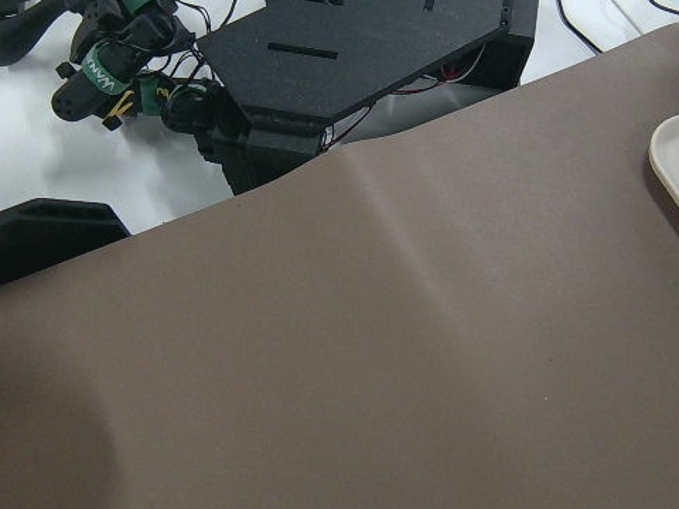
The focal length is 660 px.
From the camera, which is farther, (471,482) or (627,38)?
(627,38)

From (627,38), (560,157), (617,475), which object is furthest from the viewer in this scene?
(627,38)

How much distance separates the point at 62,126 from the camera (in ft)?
2.045

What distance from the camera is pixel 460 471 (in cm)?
37.5

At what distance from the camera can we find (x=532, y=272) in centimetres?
42.4

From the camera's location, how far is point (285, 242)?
442 millimetres

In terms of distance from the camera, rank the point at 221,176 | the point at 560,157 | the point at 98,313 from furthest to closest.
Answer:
the point at 221,176 > the point at 560,157 > the point at 98,313

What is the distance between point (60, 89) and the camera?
1.806ft

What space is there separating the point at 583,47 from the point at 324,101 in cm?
32.4

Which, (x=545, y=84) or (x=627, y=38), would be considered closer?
(x=545, y=84)

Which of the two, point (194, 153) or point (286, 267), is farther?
point (194, 153)

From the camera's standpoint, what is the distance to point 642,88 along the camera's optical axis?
0.481m

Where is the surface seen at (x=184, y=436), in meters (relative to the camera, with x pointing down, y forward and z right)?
(0.105, 0.393, -0.089)

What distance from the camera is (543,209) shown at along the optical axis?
0.442m

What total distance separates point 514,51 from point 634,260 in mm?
213

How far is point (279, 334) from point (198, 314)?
0.053 meters

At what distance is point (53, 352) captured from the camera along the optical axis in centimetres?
42.0

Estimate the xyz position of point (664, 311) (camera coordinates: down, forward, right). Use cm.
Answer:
(3.7, 40.7, 20.6)

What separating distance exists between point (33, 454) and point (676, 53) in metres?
0.526

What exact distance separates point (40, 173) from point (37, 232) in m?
0.203

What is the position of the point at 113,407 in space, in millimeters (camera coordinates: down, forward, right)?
(90, 403, -133)

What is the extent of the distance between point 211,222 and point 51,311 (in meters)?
0.113

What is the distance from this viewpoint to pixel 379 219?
44.5 centimetres
